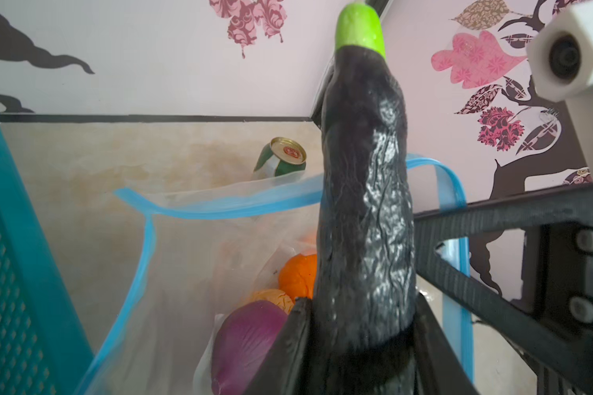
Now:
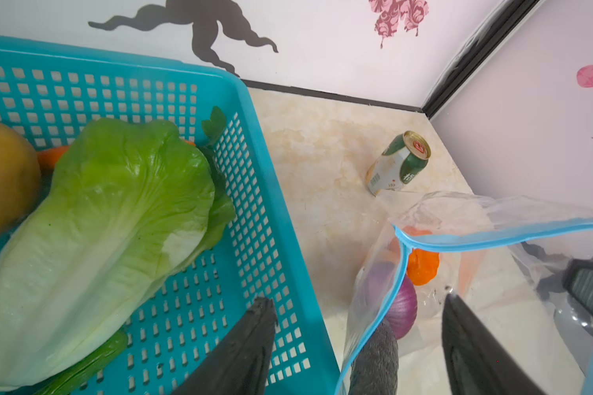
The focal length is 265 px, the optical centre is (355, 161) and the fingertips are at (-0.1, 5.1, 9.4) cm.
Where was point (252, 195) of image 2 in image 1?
out of view
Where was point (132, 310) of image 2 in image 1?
out of view
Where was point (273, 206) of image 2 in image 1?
[20, 260]
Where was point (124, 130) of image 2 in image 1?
out of view
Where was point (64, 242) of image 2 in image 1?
out of view
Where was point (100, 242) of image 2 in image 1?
out of view
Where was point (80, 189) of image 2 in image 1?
out of view
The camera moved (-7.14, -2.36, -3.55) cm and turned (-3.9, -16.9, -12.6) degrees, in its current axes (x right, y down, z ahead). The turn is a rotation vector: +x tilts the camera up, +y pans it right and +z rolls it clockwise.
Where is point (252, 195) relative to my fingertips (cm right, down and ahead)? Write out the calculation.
Match in image 1: out of view, so can't triangulate
Depth by eye ≈ 27.2 cm
Right of the camera ≈ -10.6 cm
Down from the camera ≈ 3.3 cm
Offset = (right, down, depth) - fingertips = (-10.6, 3.3, 27.2) - (-0.1, 5.1, 9.4) = (-10.5, -1.8, 17.8) cm
Between the fingers? no
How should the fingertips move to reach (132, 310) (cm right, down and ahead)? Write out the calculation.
Match in image 1: out of view, so can't triangulate
Depth by eye ≈ 20.4 cm
Right of the camera ≈ -17.2 cm
Down from the camera ≈ 10.7 cm
Offset = (right, down, depth) - fingertips = (-17.2, 10.7, 20.4) - (-0.1, 5.1, 9.4) = (-17.1, 5.6, 11.0) cm
Between the fingers? no
